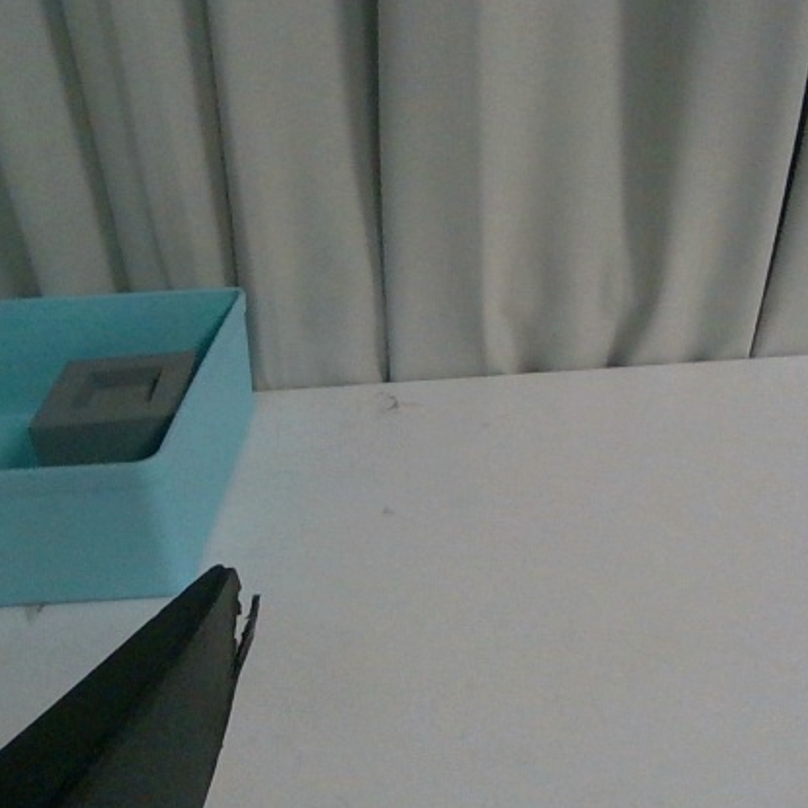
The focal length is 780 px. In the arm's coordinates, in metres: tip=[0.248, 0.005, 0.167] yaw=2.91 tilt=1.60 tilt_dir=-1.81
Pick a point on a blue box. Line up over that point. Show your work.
Blue box: pixel (121, 553)
Where the gripper would land: below the image
Gap right in the image ≈ -0.206 m
Gap up in the image ≈ 0.266 m
Image right, in the arm's axes = (cos(yaw), sin(yaw)) = (cos(2.91), sin(2.91)) = (-0.973, 0.230)
Image up, in the arm's axes = (-sin(yaw), cos(yaw)) = (-0.230, -0.973)
Move = gap right × image right + gap up × image up = -0.206 × (-0.973, 0.230) + 0.266 × (-0.230, -0.973) = (0.139, -0.306) m
Target = tip + move = (0.248, 0.005) + (0.139, -0.306) = (0.387, -0.301) m
Distance to move = √(0.139² + (-0.306)²) = 0.336 m
Lined up to begin with (within 0.02 m)? 0.336 ≥ 0.02, so no
